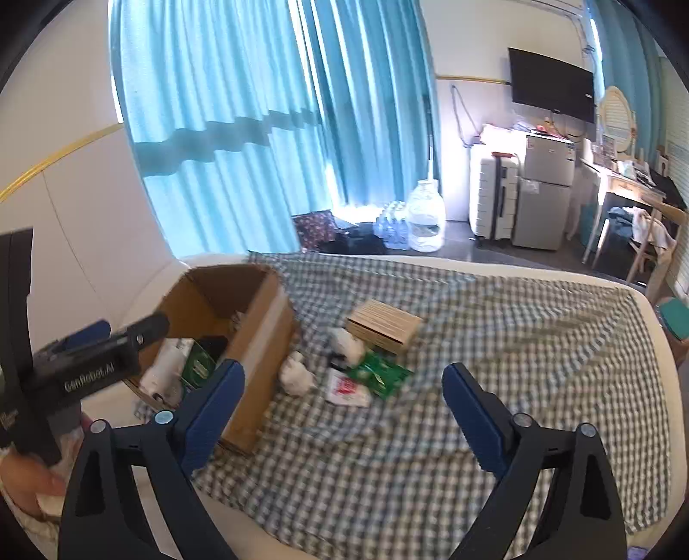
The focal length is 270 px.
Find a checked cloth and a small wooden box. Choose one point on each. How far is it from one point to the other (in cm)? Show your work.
Checked cloth: pixel (495, 344), depth ~ 37.2 cm
Small wooden box: pixel (383, 325), depth ~ 42.5 cm
Difference in the image plane ~ 18.2 cm
Depth difference = 42.5 - 37.2 = 5.3 cm
Total distance = sqrt(difference in the image plane**2 + depth difference**2) = sqrt(18.2**2 + 5.3**2) = 19.0 cm
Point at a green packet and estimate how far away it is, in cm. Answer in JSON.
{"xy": [379, 372], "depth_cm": 39.5}
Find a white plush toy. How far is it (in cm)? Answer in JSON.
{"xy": [295, 374], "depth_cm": 38.5}
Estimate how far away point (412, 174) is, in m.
1.963
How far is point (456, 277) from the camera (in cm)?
52.0
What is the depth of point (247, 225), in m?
1.318
